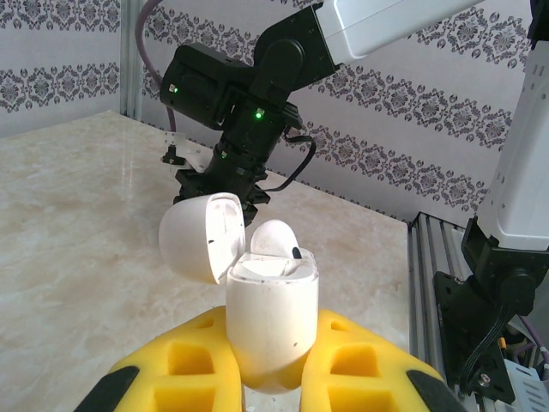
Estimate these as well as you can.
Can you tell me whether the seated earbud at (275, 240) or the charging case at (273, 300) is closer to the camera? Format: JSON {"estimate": "charging case"}
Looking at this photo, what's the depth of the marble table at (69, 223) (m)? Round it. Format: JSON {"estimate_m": 0.43}
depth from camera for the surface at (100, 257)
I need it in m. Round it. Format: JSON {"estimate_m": 0.40}
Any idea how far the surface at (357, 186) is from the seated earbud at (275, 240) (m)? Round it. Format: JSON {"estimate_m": 0.68}
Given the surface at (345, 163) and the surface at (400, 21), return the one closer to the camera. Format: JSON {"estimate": "surface at (400, 21)"}
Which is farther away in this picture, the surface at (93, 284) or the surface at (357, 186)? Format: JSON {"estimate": "surface at (357, 186)"}
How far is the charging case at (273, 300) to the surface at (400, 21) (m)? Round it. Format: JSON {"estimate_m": 0.29}
